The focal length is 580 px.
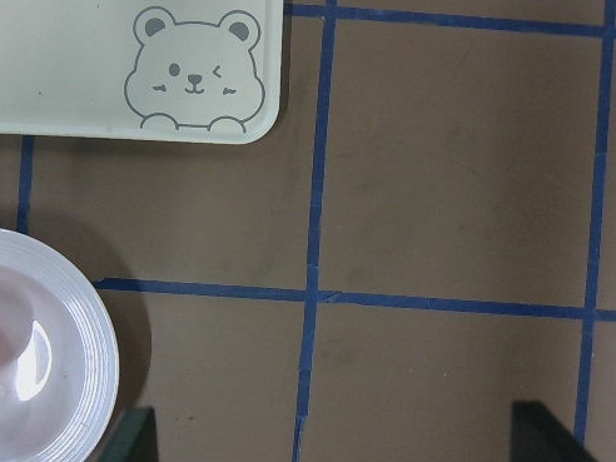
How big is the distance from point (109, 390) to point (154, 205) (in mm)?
153

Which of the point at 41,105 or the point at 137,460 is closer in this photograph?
the point at 137,460

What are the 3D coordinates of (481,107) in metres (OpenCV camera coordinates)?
(0.147, -0.105, 0.496)

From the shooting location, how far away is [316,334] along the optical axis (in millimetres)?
499

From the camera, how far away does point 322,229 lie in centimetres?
49.5

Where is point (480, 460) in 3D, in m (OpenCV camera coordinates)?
(0.147, 0.196, 0.512)

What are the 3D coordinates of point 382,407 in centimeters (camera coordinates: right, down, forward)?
(6.3, 15.0, 50.5)

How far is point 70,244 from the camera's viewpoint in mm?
485

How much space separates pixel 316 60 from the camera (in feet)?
1.60

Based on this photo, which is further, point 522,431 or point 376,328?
point 376,328

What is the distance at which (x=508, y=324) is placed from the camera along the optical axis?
0.51 metres

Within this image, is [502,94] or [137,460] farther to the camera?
[502,94]

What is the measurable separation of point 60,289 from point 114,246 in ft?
0.18

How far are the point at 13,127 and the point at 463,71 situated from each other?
0.38 meters

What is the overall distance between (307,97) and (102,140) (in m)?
0.18

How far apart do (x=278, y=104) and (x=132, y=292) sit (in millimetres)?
201

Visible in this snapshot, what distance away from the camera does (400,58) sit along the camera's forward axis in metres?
0.49

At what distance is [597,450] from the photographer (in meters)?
0.52

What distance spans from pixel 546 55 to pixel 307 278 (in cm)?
27.8

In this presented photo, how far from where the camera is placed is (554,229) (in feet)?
1.66

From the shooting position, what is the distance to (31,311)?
478 millimetres
